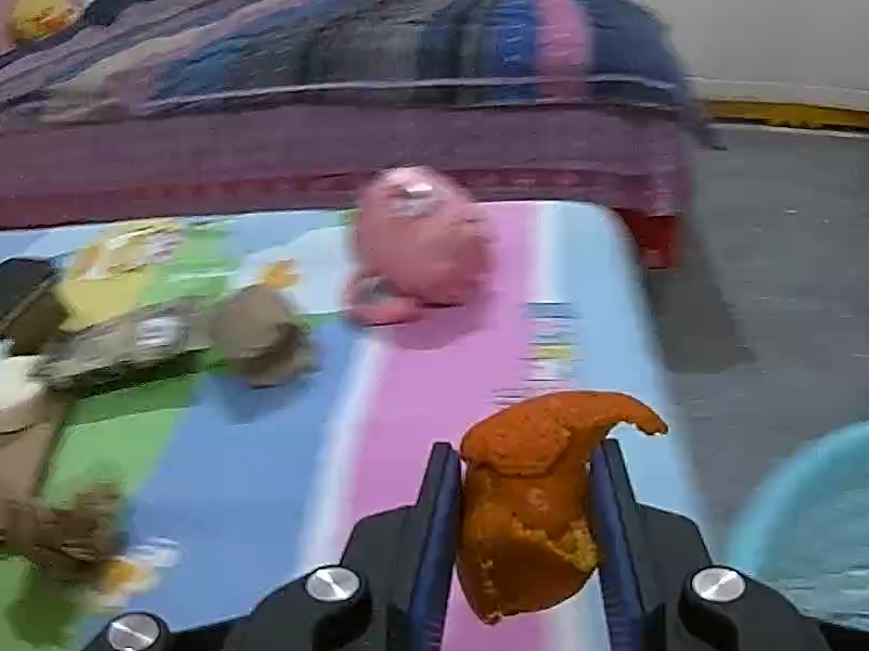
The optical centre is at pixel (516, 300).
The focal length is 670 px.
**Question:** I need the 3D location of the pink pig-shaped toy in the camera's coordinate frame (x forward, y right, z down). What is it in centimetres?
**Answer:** (39.6, -6.1, -2.9)

